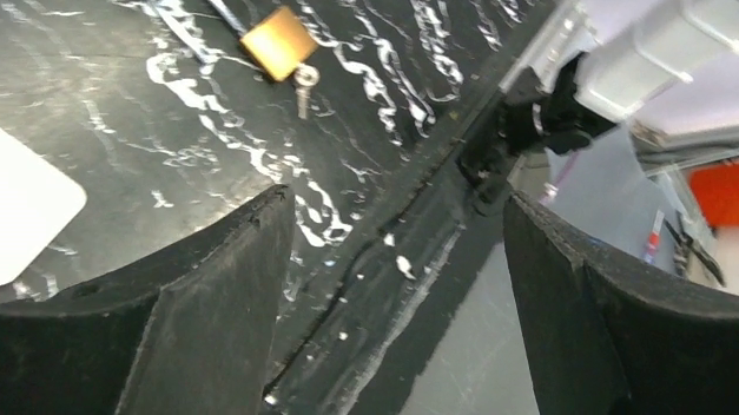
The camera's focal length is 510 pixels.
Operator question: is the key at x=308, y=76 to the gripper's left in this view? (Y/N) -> Y
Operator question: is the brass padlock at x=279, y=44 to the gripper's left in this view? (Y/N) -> Y
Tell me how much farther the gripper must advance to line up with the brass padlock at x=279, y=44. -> Looks like 26 centimetres.
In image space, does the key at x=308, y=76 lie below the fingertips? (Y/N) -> N.
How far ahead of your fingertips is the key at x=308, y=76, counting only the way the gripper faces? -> Roughly 25 centimetres ahead of the tips.
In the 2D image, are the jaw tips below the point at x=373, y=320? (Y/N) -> N.
